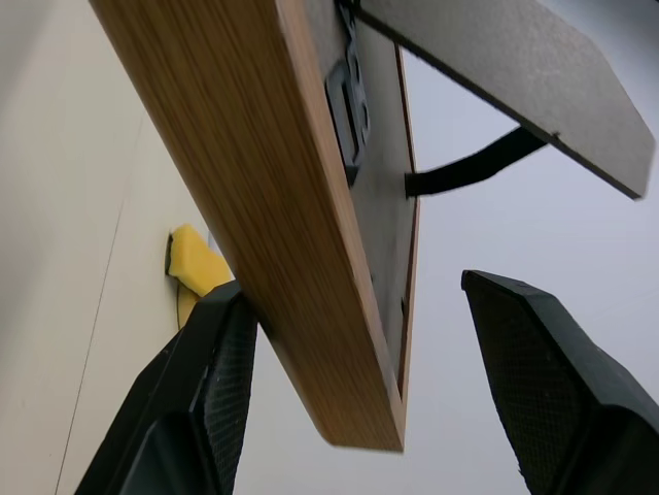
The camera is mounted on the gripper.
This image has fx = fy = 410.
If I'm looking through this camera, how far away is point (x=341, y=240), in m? That's 0.068 m.
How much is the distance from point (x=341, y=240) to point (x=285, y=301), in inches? The distance is about 0.7 in.
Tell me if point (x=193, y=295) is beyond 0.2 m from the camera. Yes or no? Yes
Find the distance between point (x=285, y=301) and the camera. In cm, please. Roughly 7.8 cm.
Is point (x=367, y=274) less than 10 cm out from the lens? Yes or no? Yes
